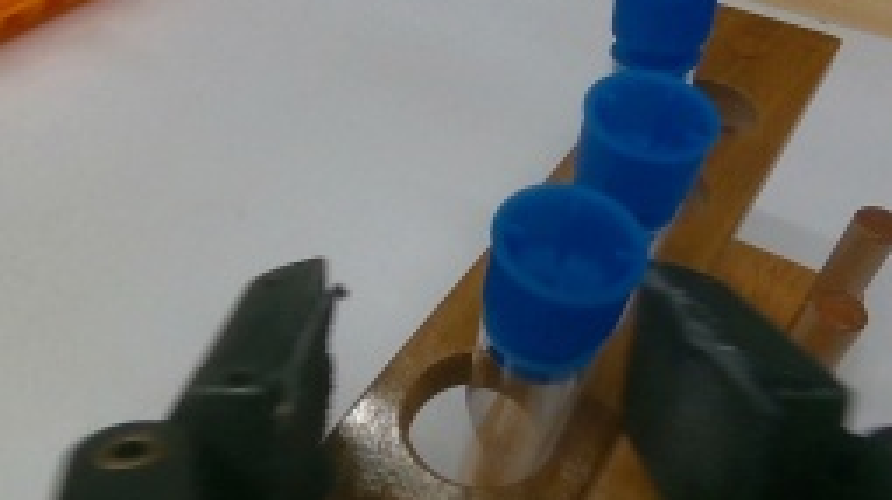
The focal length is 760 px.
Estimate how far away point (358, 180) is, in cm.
27.8
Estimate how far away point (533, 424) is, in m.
0.080
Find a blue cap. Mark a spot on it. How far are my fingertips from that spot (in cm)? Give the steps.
Where the fingertips would meet: pixel (464, 326), depth ≈ 11.2 cm
Blue cap: pixel (568, 253), depth ≈ 6.9 cm
Forward = object depth − fingertip depth = 6.9 − 11.2 = -4.3 cm
Right of the fingertips ≈ 0.6 cm
Down from the fingertips ≈ -0.9 cm
Distance = √(forward² + right² + down²) = √((-4.3)² + 0.6² + (-0.9)²) = 4.4 cm
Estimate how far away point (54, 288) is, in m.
0.246
